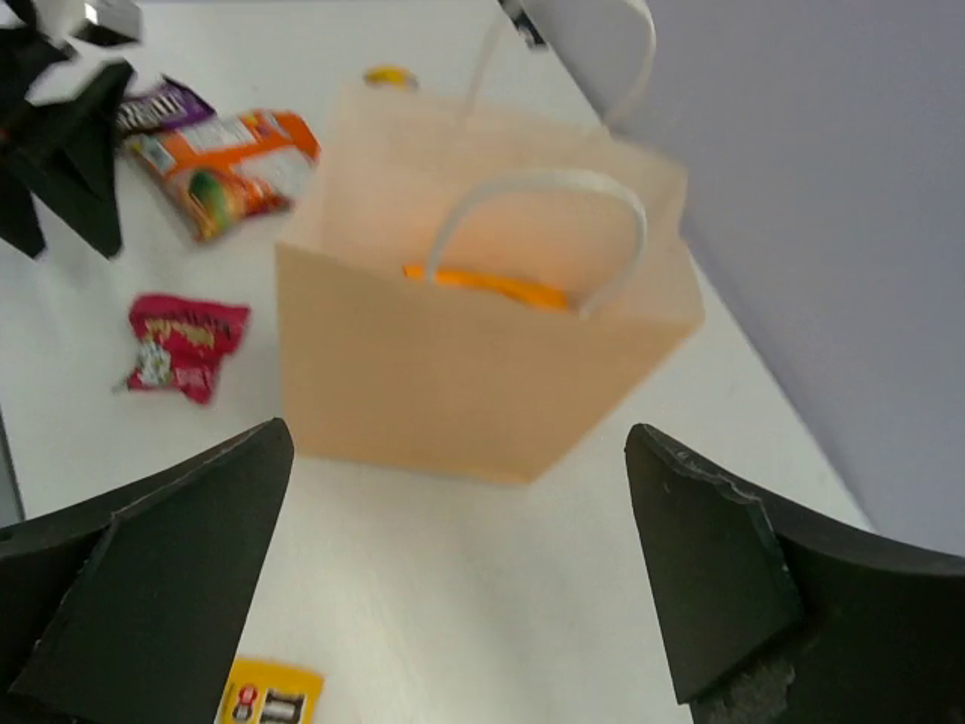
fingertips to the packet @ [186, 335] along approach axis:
9.3 inches
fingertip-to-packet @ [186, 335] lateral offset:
9.2 inches left
